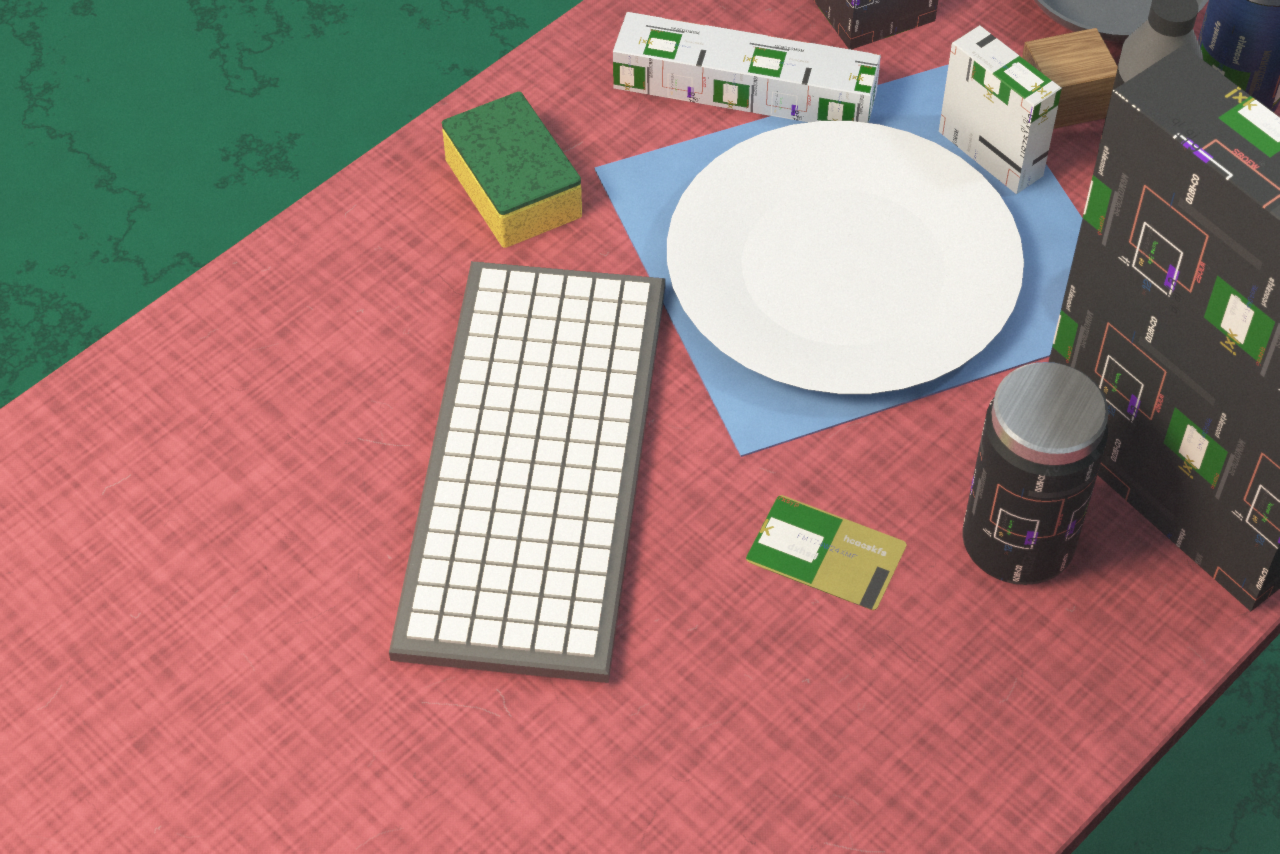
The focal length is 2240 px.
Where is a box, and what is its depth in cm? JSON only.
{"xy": [999, 109], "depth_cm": 149.7}
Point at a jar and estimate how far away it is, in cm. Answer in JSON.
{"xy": [1035, 472], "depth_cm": 125.5}
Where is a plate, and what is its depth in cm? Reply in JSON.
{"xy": [845, 257], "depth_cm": 149.8}
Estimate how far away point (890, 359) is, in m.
1.439
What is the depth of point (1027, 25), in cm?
163.5
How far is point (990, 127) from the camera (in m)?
1.517
